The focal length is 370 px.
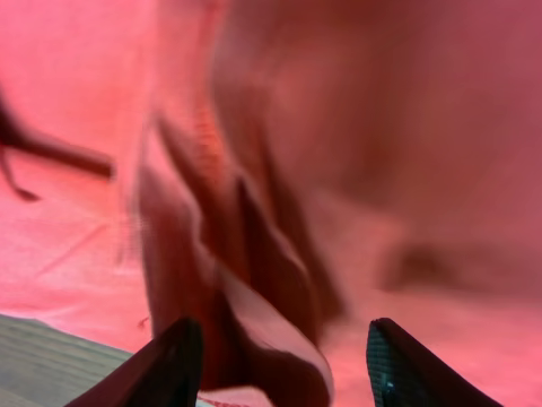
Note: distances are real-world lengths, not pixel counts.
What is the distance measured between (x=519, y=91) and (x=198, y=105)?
0.262ft

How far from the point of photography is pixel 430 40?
3.35 inches

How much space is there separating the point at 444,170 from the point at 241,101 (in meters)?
0.058

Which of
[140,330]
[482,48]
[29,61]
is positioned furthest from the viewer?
[140,330]

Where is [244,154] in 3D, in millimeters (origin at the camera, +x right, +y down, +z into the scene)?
(-7, -14, 103)

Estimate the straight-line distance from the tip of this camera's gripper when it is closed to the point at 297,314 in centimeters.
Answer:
2.8

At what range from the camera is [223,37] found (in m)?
0.091

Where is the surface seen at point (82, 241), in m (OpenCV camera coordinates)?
(-0.073, 0.015, 0.145)

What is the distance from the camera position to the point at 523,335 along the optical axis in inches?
4.40

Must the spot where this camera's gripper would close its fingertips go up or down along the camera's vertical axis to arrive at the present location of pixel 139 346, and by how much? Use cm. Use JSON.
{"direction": "down", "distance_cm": 2.9}

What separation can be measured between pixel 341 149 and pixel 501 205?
0.046 m

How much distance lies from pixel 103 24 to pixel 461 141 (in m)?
0.100

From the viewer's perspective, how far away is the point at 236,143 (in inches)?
4.00

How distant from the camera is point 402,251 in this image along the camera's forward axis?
0.110 m

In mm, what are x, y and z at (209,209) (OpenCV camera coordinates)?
(-17, 2, 105)

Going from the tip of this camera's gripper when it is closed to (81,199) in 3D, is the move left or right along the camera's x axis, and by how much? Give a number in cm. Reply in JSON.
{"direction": "left", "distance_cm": 6.4}

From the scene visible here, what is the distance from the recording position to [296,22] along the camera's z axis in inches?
3.50

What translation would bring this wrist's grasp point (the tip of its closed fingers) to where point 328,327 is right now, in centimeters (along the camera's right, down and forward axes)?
(1.7, 0.8, 3.2)

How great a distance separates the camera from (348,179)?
104mm

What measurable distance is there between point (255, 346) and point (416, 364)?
59 millimetres

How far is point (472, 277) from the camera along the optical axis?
0.354ft

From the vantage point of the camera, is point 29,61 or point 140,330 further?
point 140,330

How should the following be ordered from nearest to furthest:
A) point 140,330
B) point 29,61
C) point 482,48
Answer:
point 482,48 → point 29,61 → point 140,330

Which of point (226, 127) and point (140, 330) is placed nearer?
point (226, 127)

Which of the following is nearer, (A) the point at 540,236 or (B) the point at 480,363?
(A) the point at 540,236

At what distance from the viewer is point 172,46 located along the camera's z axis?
95mm

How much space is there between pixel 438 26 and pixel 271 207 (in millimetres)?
63
